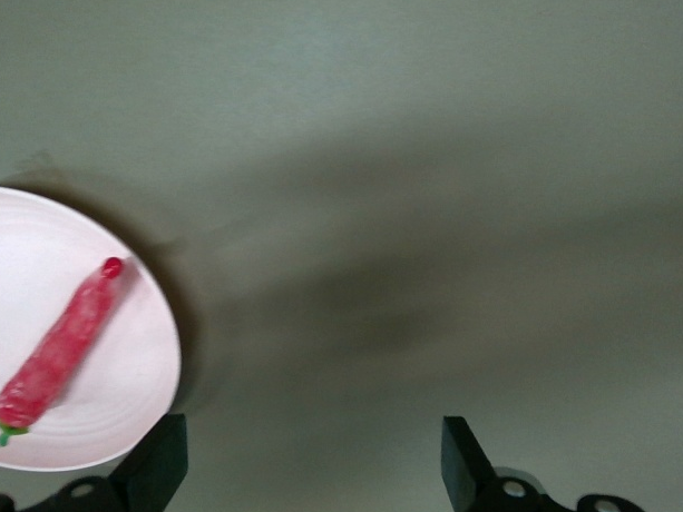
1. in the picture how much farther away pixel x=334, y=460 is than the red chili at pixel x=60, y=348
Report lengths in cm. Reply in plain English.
Taking the red chili at pixel x=60, y=348 as the reference, pixel x=334, y=460 is farther away by 5.8 cm.
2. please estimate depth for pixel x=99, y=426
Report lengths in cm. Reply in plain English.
From the lens, pixel x=99, y=426 is about 30.4 cm away.
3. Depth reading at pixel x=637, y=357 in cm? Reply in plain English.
The distance from the camera to pixel x=637, y=357 is 30.7 cm.
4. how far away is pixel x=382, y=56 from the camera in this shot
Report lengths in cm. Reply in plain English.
The z-distance from the camera to pixel x=382, y=56 is 24.5 cm.
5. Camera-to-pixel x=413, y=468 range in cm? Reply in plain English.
The distance from the camera to pixel x=413, y=468 is 33.3 cm.
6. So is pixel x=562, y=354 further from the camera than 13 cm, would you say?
Yes.
